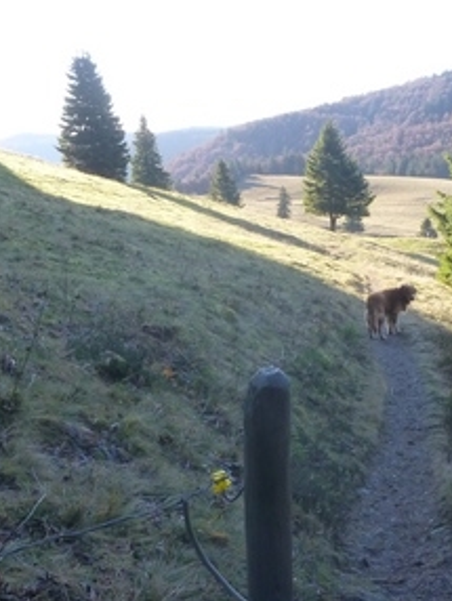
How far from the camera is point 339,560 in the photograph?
7.00 metres

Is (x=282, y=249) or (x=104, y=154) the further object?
(x=104, y=154)

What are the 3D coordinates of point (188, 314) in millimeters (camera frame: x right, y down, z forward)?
(-677, 263, 14004)

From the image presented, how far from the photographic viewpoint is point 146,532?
6.00 m

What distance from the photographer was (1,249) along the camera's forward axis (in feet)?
52.9

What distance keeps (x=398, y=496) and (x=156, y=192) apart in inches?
1723

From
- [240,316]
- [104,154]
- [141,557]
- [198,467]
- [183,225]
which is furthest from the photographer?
[104,154]

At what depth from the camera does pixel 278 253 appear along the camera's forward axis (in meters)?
32.5

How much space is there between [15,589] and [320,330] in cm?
1338

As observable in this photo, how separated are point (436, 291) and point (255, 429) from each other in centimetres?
3036

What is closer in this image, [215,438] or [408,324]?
[215,438]

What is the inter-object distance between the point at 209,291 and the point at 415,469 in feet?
27.0

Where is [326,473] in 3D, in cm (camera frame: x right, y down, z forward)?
(120, 206, 884)

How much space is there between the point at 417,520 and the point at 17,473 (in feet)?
14.4

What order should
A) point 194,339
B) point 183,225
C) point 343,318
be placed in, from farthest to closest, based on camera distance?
point 183,225
point 343,318
point 194,339

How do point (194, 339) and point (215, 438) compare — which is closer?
point (215, 438)

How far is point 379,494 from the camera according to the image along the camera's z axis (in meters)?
9.16

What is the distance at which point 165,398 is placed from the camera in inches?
369

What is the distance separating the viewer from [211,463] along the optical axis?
26.7 feet

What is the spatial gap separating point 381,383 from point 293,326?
2.74 metres

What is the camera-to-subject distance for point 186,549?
5.94 meters

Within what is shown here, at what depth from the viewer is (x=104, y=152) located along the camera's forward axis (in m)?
53.0

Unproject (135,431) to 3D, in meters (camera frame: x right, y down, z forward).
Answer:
(-0.95, 1.39, 8.06)
